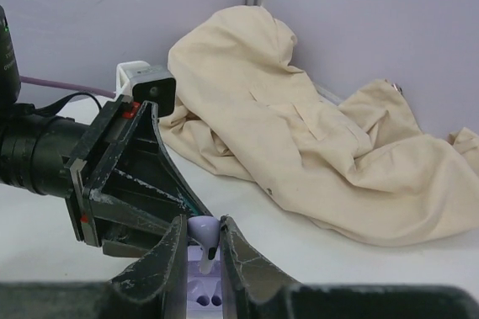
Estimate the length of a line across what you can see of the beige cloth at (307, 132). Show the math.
Actual size ≈ 52.7 cm
Endpoints: (170, 51), (471, 228)
Apparent size = sqrt((471 - 170)^2 + (228 - 51)^2) = 349 px
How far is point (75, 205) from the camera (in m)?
0.198
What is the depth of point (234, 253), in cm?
9.8
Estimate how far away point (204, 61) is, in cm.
60.1
